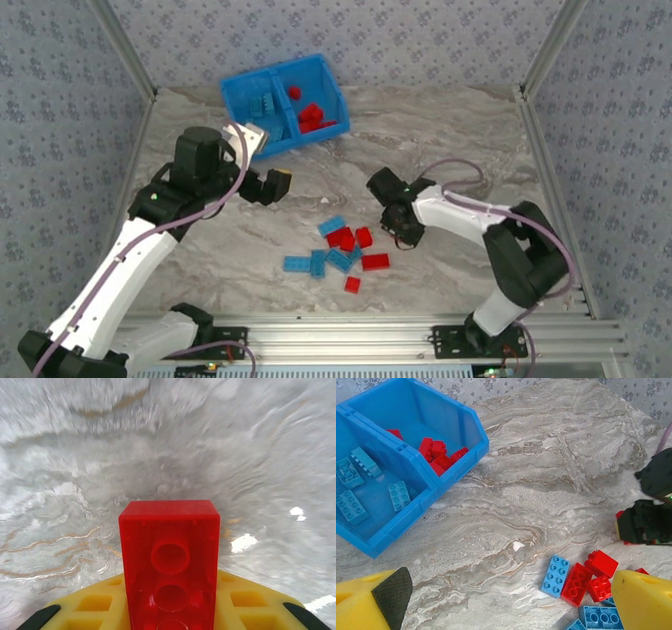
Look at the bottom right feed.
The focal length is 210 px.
Could you tell me the side and height adjustment to line the gripper up with the bin at (467, 428)?
A. 8.8 cm to the left, then 3.0 cm down
B. 8.8 cm to the right, then 3.0 cm down
C. 8.8 cm to the left, then 3.0 cm up
D. 8.8 cm to the right, then 3.0 cm up
Answer: C
At what distance from the camera does the bin at (467, 428) appear?
A. 43.2 cm
B. 26.5 cm
C. 10.0 cm
D. 16.3 cm
Answer: A
